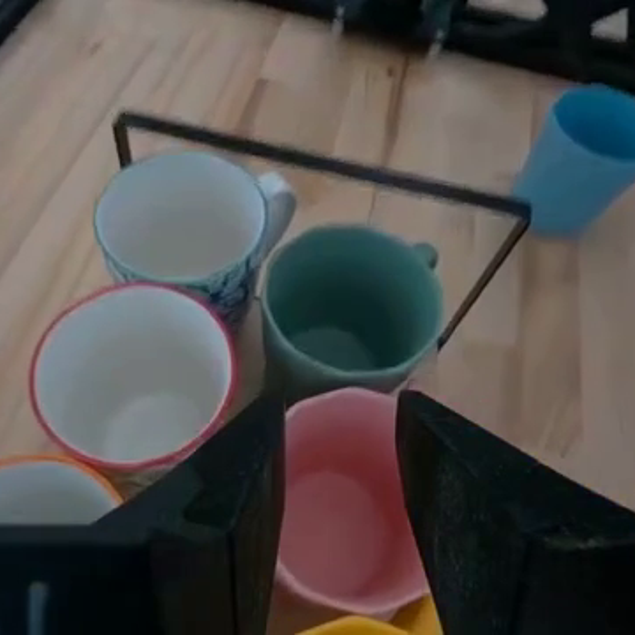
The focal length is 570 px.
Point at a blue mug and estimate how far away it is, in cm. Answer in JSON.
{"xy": [560, 179], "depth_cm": 45.2}
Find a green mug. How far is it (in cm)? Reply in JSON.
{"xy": [351, 302], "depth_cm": 34.1}
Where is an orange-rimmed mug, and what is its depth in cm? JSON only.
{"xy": [25, 491], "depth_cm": 21.6}
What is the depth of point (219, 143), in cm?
26.9
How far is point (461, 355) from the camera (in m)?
0.433
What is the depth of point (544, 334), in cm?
45.1
